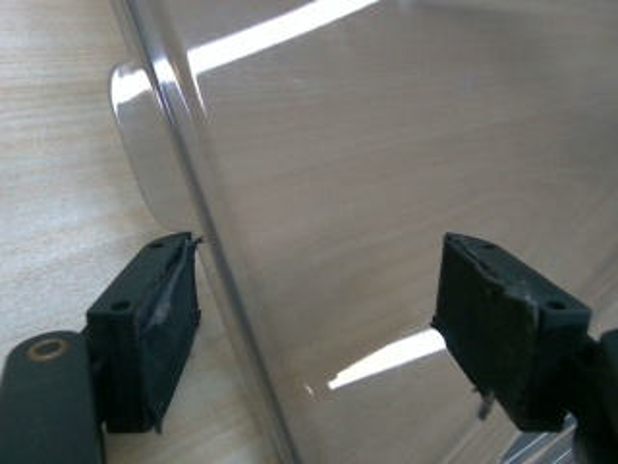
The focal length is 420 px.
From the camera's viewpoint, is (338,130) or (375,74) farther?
(375,74)

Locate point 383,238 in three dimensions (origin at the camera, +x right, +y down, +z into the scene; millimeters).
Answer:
(26, 2, 151)

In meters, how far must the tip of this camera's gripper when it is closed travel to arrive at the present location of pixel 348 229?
0.034

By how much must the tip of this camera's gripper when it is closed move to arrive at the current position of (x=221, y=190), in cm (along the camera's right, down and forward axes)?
(-3.0, -1.9, 1.2)

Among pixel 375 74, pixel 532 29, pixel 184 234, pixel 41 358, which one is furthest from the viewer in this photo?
pixel 532 29

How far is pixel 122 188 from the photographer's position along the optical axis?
0.360ft

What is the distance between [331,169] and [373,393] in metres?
0.077

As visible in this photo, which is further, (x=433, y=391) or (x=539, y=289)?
(x=433, y=391)

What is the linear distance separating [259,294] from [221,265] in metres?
0.014

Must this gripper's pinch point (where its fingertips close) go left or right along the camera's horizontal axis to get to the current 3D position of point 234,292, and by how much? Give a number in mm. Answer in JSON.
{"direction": "left", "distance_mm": 24}

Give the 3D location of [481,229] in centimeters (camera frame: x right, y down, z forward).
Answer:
(7.4, -0.1, 18.4)

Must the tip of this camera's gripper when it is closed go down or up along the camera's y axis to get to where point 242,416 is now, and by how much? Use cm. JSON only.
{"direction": "down", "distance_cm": 3.9}

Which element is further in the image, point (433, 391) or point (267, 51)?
point (267, 51)

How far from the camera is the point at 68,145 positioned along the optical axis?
0.351 feet

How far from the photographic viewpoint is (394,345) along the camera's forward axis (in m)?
0.135

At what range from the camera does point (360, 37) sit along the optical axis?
0.201m

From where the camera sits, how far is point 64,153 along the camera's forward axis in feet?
0.346

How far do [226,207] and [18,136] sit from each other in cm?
5.7

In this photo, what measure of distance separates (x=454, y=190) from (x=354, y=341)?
0.093 m

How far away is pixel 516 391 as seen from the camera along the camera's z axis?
0.236ft

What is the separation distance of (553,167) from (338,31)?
5.76 inches

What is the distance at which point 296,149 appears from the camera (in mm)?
148

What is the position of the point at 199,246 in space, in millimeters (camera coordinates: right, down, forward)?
(-30, 4, 114)

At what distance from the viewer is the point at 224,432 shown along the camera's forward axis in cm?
9.8

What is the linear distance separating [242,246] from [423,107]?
12.8cm

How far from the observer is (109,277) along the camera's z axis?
0.099 metres

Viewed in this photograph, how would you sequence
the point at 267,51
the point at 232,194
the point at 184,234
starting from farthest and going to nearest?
1. the point at 267,51
2. the point at 232,194
3. the point at 184,234
